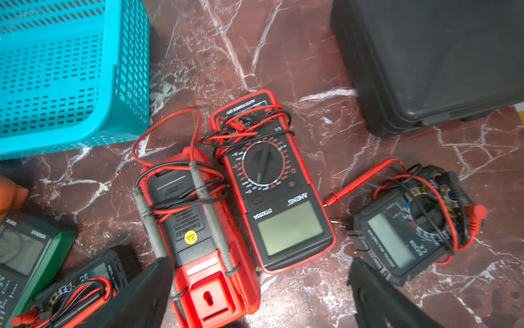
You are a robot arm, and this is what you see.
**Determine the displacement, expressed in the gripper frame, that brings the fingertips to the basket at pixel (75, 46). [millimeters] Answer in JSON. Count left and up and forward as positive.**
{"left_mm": 301, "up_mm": 112, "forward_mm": 282}

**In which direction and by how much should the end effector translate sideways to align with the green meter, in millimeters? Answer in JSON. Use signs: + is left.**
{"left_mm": 258}

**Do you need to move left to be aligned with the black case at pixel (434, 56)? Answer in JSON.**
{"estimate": false}

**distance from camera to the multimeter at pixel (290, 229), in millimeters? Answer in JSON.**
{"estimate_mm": 195}

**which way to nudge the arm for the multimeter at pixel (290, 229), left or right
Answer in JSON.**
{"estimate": "right"}

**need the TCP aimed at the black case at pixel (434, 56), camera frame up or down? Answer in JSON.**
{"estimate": "up"}

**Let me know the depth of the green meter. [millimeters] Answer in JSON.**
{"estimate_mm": 219}

